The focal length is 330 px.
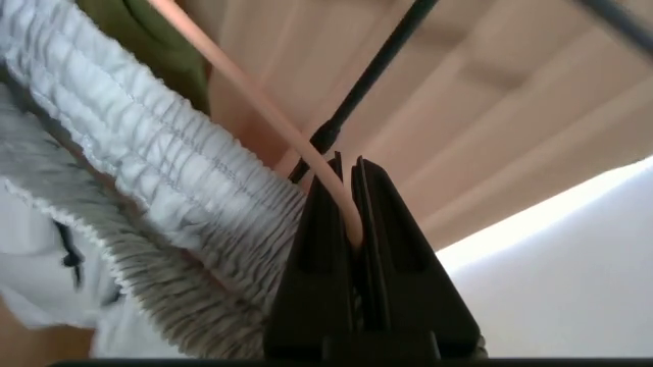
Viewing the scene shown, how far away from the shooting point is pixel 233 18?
1.852ft

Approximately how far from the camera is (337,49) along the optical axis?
61.7cm

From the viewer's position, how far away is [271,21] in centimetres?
56.9

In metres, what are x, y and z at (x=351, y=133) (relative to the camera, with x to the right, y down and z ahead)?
(0.064, -0.129, 0.841)

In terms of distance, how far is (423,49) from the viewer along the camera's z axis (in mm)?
634

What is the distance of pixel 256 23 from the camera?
57.1 centimetres

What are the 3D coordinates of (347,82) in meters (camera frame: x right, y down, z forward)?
(0.044, -0.214, 0.693)

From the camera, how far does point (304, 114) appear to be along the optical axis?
77.2 cm

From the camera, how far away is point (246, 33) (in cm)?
58.8

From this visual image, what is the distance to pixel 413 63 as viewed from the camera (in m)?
0.667

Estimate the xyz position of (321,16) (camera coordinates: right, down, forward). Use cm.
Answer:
(-0.8, -28.3, 55.8)

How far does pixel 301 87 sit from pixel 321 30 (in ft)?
0.465

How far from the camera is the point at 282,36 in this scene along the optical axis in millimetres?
593
